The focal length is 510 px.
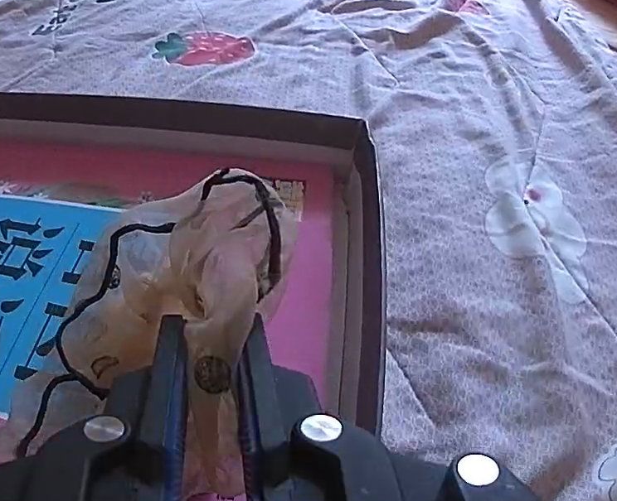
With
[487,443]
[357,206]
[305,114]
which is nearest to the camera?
[487,443]

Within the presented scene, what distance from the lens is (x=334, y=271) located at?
0.21m

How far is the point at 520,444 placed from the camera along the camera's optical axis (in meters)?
0.17

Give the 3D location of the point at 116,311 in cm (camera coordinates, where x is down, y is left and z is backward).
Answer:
(1.7, 5.0, -12.8)

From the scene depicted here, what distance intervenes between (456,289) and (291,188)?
92mm

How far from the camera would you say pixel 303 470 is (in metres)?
0.07

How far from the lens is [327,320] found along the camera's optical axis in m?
0.19

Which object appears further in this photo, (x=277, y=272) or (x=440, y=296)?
(x=440, y=296)

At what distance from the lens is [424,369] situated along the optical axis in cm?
18.9

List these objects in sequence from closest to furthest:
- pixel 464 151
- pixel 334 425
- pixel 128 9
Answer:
pixel 334 425 < pixel 464 151 < pixel 128 9

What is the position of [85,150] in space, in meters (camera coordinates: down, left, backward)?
(-0.054, 0.121, -0.255)

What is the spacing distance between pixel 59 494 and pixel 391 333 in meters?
0.16

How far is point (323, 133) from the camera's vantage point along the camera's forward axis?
25.1 centimetres

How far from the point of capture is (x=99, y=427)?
0.238 ft

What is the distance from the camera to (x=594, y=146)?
1.015 feet

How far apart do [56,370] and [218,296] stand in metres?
0.06

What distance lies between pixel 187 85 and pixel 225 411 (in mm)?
262

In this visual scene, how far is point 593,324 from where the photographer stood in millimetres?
211

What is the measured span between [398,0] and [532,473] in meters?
0.42

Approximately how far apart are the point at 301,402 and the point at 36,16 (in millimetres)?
433

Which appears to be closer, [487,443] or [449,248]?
[487,443]

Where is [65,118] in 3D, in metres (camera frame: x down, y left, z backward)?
(-0.072, 0.133, -0.253)

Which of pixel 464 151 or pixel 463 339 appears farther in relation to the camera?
pixel 464 151
